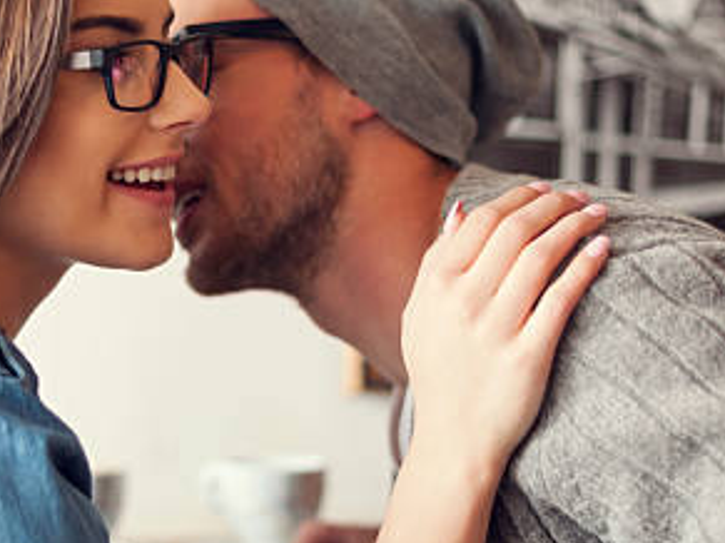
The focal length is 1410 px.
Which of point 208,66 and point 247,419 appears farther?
point 247,419

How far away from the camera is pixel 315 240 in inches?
51.9

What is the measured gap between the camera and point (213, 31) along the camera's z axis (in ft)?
4.16

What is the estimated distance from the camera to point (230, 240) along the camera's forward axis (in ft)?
4.36

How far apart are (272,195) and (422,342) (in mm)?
407

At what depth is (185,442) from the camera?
1851mm

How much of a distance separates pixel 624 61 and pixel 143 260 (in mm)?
1123

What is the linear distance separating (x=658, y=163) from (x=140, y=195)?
1147mm

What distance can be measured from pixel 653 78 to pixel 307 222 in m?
0.86

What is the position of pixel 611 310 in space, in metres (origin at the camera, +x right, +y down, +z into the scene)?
(0.15, 0.02, 0.87)

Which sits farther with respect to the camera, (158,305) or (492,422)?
(158,305)

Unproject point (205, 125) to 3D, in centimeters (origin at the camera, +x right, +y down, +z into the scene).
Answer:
(-14, -13, 130)

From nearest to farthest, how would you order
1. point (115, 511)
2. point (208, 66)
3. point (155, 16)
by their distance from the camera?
point (155, 16) < point (208, 66) < point (115, 511)

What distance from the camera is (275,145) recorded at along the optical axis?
1.30 metres

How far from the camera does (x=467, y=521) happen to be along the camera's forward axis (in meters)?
0.89

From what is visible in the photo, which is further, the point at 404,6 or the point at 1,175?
the point at 404,6

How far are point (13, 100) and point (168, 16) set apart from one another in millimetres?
192

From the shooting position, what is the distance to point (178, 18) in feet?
4.33

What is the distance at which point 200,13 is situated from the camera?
4.27 feet

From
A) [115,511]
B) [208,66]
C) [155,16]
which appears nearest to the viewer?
[155,16]

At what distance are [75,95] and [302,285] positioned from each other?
0.42 meters

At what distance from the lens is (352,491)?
6.28 feet

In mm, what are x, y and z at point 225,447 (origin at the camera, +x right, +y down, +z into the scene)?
(-182, 233, 1865)
